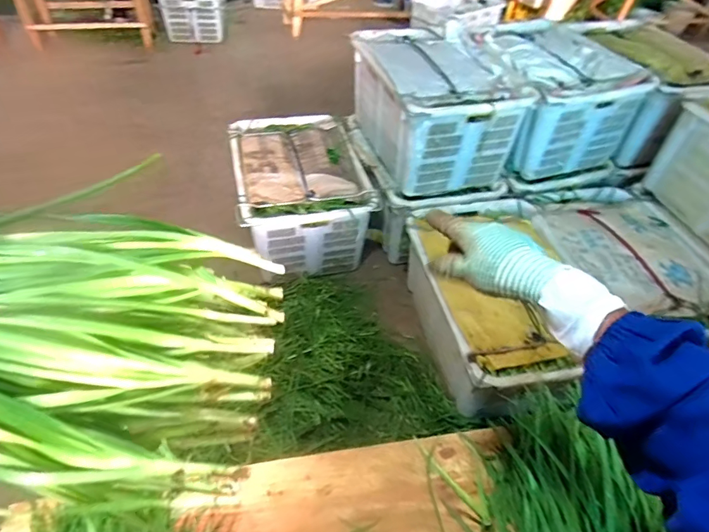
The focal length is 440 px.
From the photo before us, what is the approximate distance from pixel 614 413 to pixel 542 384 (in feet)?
1.813

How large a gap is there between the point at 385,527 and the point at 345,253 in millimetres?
1245

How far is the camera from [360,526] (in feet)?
2.103

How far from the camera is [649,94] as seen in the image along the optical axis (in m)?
1.660

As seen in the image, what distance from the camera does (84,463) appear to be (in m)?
0.243

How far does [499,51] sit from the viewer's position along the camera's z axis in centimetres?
168.6

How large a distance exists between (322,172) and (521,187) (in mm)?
851

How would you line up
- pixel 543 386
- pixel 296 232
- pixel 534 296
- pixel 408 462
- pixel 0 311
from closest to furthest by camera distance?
pixel 0 311, pixel 534 296, pixel 408 462, pixel 543 386, pixel 296 232

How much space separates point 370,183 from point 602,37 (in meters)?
1.473

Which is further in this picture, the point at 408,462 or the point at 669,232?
the point at 669,232

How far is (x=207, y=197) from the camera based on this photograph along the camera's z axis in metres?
2.185

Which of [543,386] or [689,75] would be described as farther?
[689,75]

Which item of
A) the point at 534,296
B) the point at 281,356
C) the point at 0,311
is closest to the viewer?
the point at 0,311

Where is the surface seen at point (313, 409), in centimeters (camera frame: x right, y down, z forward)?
(-12.4, 42.8, 131.6)

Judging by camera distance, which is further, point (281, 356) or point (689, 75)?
point (689, 75)

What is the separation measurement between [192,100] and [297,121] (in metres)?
0.938

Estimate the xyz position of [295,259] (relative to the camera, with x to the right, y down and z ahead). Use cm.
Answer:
(-22.7, -2.6, 171.0)

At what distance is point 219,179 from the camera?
7.276ft

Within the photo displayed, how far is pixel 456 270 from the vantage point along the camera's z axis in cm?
44.6

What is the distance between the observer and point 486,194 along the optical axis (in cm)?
174.0

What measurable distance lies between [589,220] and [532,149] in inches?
13.85

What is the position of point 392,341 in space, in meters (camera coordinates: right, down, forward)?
(0.136, 0.271, 1.592)

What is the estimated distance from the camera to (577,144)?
170.8 centimetres
